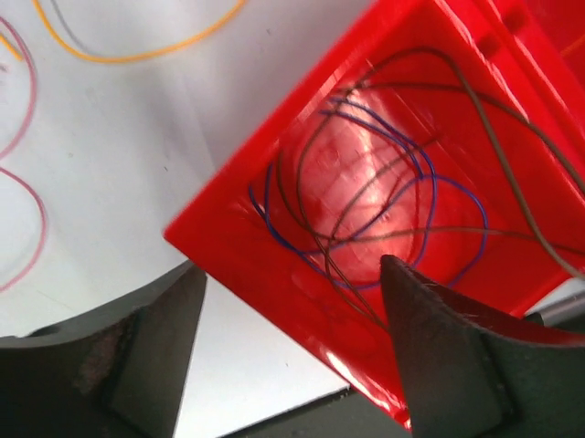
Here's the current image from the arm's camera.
How far off is the spot at pixel x=55, y=252 from whoever took this picture? [inches] Round it. Reply in plain English. Answer: In this image, the depth of the spot at pixel x=55, y=252 is roughly 8 inches.
How much more depth does the spot at pixel x=397, y=217 have than the spot at pixel x=111, y=374? [inches] Round it. Reply in plain English. Answer: The spot at pixel x=397, y=217 sits deeper in the scene than the spot at pixel x=111, y=374, by 5 inches.
Could you estimate how far the spot at pixel x=50, y=217 is from the camera? [inches] Round it. Reply in plain English. Answer: Seen from the camera, the spot at pixel x=50, y=217 lies at a depth of 7 inches.
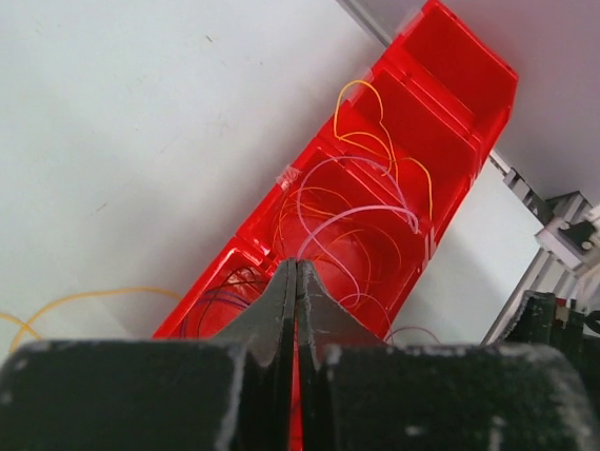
How far off is the spot at pixel x=248, y=52 from whoever took this picture? [inches] Round it. Reply in plain English. Answer: In this image, the depth of the spot at pixel x=248, y=52 is roughly 18 inches.
How much more depth does the spot at pixel x=437, y=182 have than the spot at pixel x=91, y=82? [inches] Round it. Reply in plain English. Answer: The spot at pixel x=437, y=182 sits deeper in the scene than the spot at pixel x=91, y=82, by 4 inches.
Could you estimate how far the spot at pixel x=14, y=194 is from the camera? [inches] Round it. Reply in plain English. Answer: Seen from the camera, the spot at pixel x=14, y=194 lies at a depth of 14 inches.
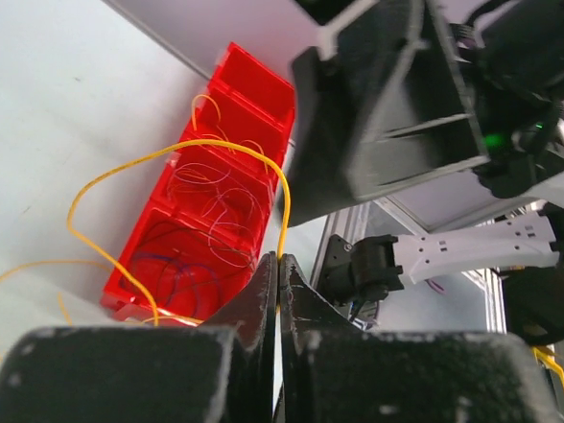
How far off is the spot at pixel x=391, y=254 from whoever took this picture? [inches] Round it. Reply in plain English. Answer: In this image, the depth of the spot at pixel x=391, y=254 is roughly 22 inches.
Could you estimate how far the spot at pixel x=491, y=115 is from the camera? [inches] Round it. Reply in plain English. Answer: Seen from the camera, the spot at pixel x=491, y=115 lies at a depth of 11 inches.
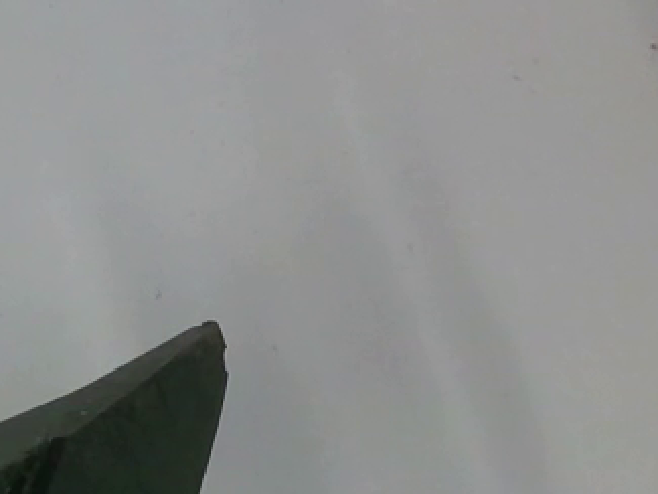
How far off is the spot at pixel x=227, y=7 from whoever took this picture? [inches] Round it. Reply in plain English. Answer: In this image, the depth of the spot at pixel x=227, y=7 is roughly 15 inches.
Could you estimate how far the spot at pixel x=268, y=23 is from the camera? [inches] Round it. Reply in plain English. Answer: Seen from the camera, the spot at pixel x=268, y=23 lies at a depth of 15 inches.
